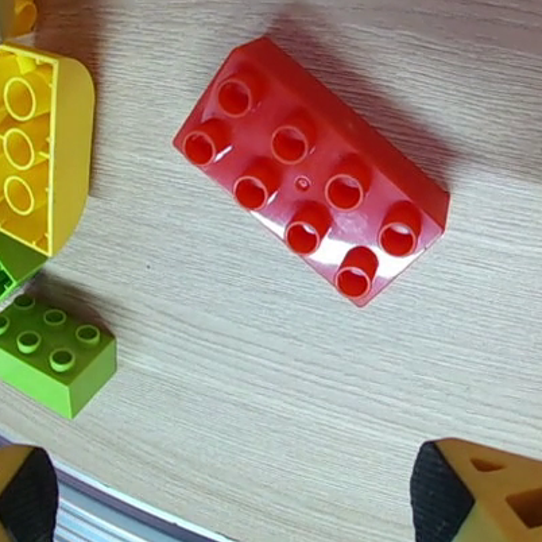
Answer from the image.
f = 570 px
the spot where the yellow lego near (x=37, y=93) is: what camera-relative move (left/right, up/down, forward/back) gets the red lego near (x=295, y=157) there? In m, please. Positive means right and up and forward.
[-0.069, +0.020, +0.028]

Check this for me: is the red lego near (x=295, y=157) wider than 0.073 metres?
no

